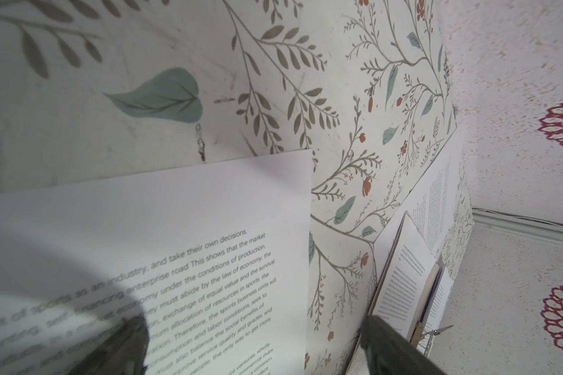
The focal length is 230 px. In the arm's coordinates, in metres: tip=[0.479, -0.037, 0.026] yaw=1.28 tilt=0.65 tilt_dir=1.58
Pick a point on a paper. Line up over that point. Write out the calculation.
Paper: at (182, 246)
Going straight down, the gripper lands at: (217, 285)
Error right in the picture ≈ -0.017 m
Error up in the picture ≈ 0.027 m
Picture right, in the arm's axes = (cos(yaw), sin(yaw)) = (cos(1.28), sin(1.28)) = (0.287, 0.958)
Picture up, in the arm's axes = (-sin(yaw), cos(yaw)) = (-0.958, 0.287)
Move = error right · picture right + error up · picture up = -0.017 · (0.287, 0.958) + 0.027 · (-0.958, 0.287) = (-0.031, -0.009) m
Target = tip + move = (0.479, -0.037) + (-0.031, -0.009) = (0.448, -0.046) m
Length of the move = √((-0.031)² + (-0.009)²) = 0.032 m
Already lined up (within 0.02 m)? 0.032 ≥ 0.02, so no
